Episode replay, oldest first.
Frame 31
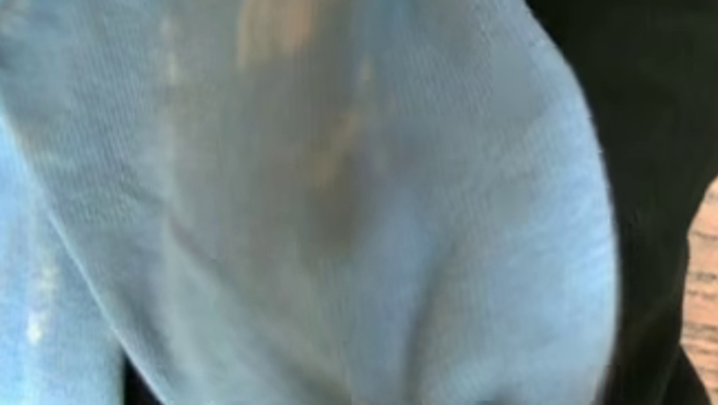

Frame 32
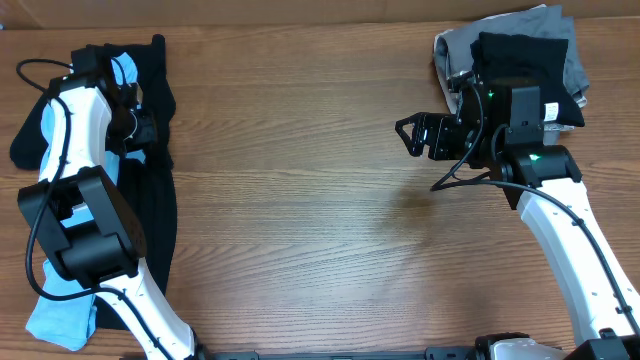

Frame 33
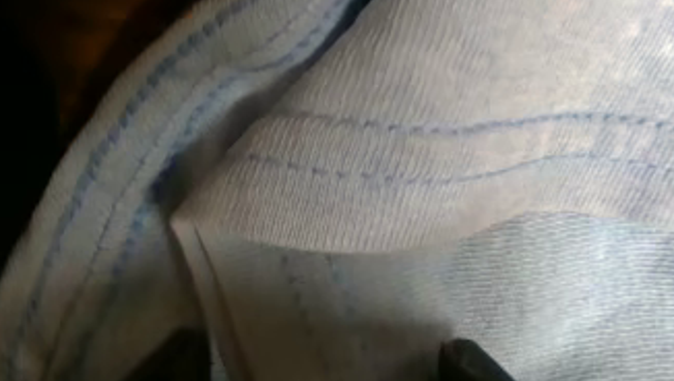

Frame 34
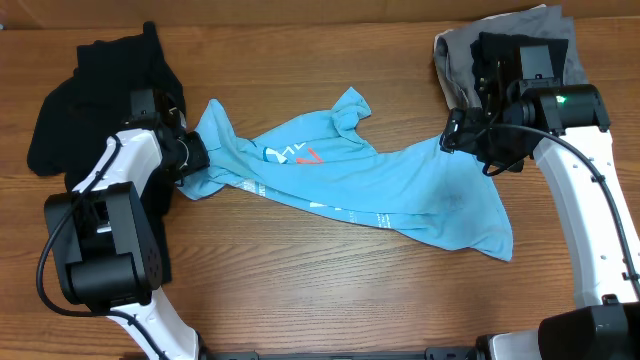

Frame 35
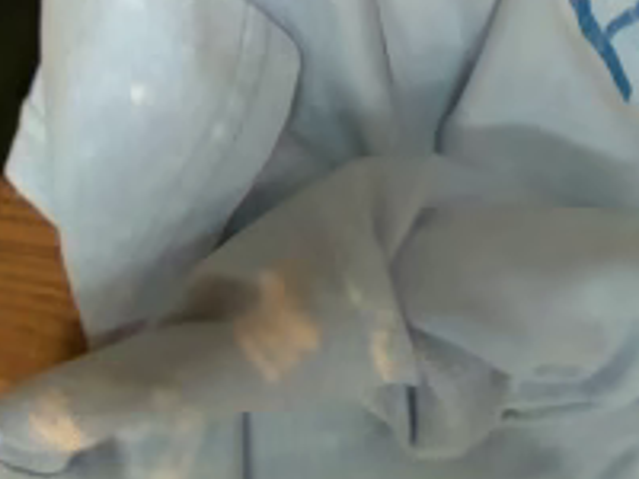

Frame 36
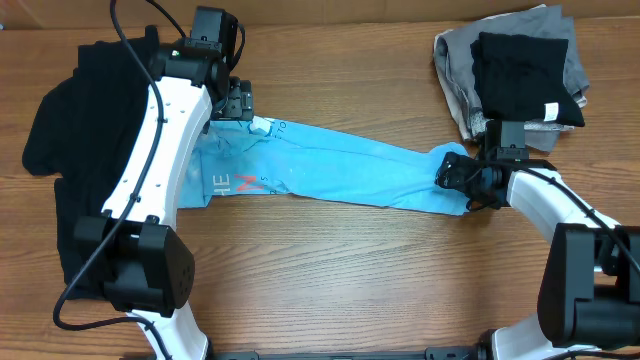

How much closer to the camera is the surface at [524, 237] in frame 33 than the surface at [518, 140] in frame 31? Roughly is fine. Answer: 3 centimetres
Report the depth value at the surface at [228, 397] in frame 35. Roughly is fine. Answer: 24 centimetres
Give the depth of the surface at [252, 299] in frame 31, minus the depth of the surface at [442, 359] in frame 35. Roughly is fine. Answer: -10 centimetres
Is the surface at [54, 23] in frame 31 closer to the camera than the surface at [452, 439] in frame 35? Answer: Yes
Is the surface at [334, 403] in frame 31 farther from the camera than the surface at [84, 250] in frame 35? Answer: No
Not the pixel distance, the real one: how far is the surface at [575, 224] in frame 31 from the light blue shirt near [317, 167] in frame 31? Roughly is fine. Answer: 5 centimetres
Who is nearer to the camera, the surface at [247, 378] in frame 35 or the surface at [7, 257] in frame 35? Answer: The surface at [247, 378] in frame 35
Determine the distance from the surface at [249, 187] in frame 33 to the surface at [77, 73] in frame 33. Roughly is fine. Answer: 3 centimetres
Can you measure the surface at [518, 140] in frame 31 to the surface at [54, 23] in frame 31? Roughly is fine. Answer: 9 centimetres
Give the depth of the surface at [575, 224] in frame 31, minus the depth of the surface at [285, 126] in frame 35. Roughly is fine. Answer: -13 centimetres
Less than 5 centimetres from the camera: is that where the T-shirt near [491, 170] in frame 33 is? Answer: No
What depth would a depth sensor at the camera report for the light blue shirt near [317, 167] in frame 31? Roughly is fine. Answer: 14 centimetres
